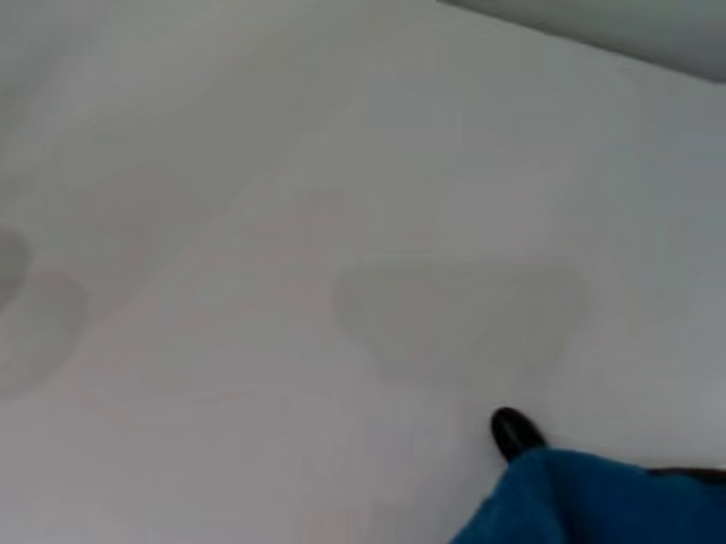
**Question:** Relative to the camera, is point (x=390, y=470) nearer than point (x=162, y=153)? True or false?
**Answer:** True

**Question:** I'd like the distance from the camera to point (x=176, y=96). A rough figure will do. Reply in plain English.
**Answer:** It's 42cm away.

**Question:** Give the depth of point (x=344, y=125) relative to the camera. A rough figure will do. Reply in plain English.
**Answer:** I'd estimate 38cm.

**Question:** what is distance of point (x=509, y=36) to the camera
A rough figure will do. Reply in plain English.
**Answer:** It's 38cm away.

